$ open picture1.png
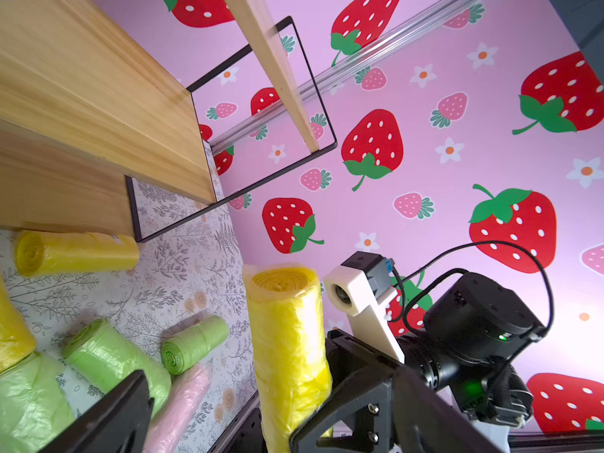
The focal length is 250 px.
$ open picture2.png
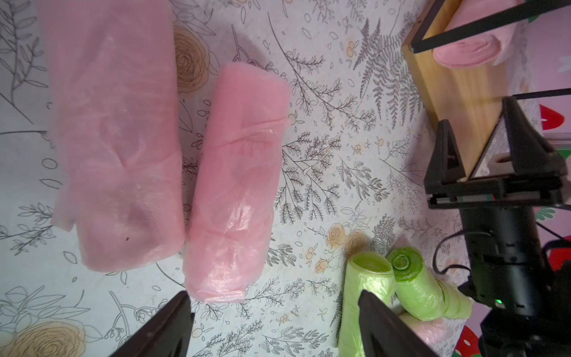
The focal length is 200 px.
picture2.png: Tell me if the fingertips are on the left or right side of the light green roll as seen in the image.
Left.

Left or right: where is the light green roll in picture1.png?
Left.

